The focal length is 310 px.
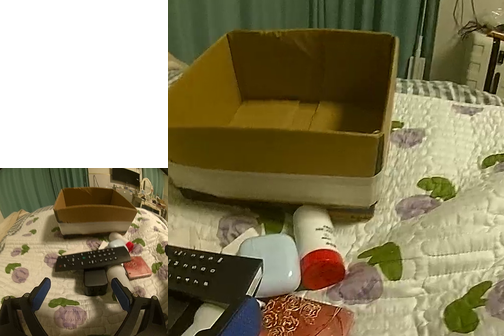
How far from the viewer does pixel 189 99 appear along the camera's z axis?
1.013 feet

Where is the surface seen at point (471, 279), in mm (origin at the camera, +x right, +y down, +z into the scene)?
(100, 82, 200)

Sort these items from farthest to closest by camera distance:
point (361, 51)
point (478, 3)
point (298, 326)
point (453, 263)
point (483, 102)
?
point (478, 3) → point (483, 102) → point (361, 51) → point (453, 263) → point (298, 326)

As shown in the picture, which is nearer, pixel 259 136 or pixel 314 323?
pixel 314 323

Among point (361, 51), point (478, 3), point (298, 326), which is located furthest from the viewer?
point (478, 3)

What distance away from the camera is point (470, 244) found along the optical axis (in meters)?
0.216

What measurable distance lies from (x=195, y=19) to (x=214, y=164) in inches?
51.82

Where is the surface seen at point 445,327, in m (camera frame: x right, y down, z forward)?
(0.069, 0.104, 0.170)

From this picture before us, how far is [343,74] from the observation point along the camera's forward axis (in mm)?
381

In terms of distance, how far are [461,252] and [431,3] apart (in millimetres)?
2046

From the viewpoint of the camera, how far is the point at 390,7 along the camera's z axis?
1.931 m

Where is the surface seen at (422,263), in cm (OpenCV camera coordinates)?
(6.5, 7.2, 21.7)

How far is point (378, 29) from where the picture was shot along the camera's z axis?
2037 millimetres

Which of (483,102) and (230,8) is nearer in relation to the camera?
(483,102)

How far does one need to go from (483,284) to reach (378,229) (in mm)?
121

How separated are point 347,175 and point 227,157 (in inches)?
4.01

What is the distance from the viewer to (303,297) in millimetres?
226

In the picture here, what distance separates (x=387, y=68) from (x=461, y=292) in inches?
10.72

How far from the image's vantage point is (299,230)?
0.263m

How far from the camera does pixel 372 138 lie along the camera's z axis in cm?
21.3

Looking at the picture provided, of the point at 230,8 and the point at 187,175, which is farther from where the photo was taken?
the point at 230,8

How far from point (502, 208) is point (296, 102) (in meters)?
0.303

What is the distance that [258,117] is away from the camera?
407 millimetres
